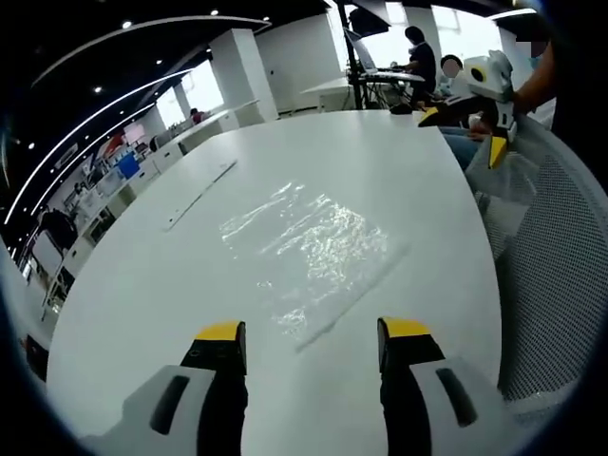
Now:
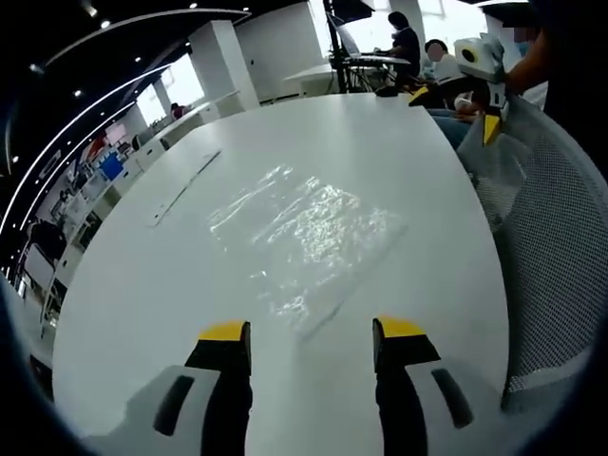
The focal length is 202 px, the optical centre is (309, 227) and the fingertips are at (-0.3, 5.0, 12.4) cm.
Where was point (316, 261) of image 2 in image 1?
[319, 276]
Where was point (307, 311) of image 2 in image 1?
[305, 323]
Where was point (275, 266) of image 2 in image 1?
[280, 278]
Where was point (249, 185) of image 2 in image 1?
[263, 197]
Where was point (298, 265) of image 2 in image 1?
[302, 279]
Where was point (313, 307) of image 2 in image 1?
[312, 319]
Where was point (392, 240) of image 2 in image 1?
[395, 260]
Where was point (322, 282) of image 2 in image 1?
[323, 296]
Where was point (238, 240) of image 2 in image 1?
[248, 251]
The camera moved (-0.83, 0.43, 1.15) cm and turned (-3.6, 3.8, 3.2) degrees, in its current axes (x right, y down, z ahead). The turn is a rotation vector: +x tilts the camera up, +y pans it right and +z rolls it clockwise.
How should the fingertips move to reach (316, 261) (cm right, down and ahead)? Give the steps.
Same point in image 1: (319, 276)
Lens distortion: small
With the camera's turn undone = (319, 276) rotated by (3.6, -3.8, -3.2) degrees = (308, 262)
Disparity in x = 308 − 316 = -8 px, too small to triangulate
Depth by eye ≈ 20.8 cm
Right of the camera = (x − centre x) × depth / focal length = (316 − 309) × 20.8 / 202 = 0.7 cm
Down from the camera = (y − centre y) × depth / focal length = (261 − 227) × 20.8 / 202 = 3.5 cm
From the fingertips = (right, down, depth) − fingertips = (0.7, 3.5, 20.8) − (-0.3, 5.0, 12.4) = (1.0, -1.5, 8.4) cm
Between the fingers? no
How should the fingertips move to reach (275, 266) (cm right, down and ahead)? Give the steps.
Same point in image 1: (280, 278)
Lens distortion: small
With the camera's turn undone = (280, 278) rotated by (3.6, -3.8, -3.2) degrees = (269, 267)
Disparity in x = 269 − 275 = -6 px, too small to triangulate
Depth by eye ≈ 21.5 cm
Right of the camera = (x − centre x) × depth / focal length = (275 − 309) × 21.5 / 202 = -3.6 cm
Down from the camera = (y − centre y) × depth / focal length = (266 − 227) × 21.5 / 202 = 4.2 cm
From the fingertips = (right, down, depth) − fingertips = (-3.6, 4.2, 21.5) − (-0.3, 5.0, 12.4) = (-3.3, -0.8, 9.1) cm
Between the fingers? no
